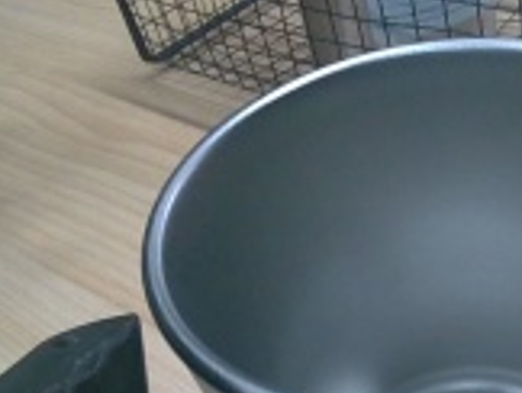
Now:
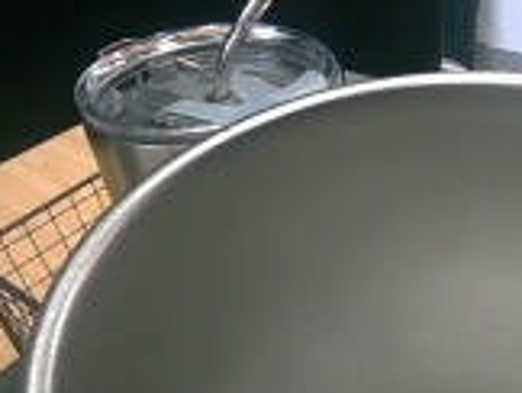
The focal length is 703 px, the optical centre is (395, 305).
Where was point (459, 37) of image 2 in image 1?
out of view
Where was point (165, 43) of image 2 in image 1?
out of view
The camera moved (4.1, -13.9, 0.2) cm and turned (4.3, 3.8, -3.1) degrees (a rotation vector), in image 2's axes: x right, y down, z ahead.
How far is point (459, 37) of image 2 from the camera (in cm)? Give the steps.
Match in image 1: out of view, so can't triangulate
Estimated depth: about 198.1 cm
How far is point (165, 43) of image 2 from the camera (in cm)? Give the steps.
Match in image 1: out of view, so can't triangulate
Estimated depth: about 25.2 cm
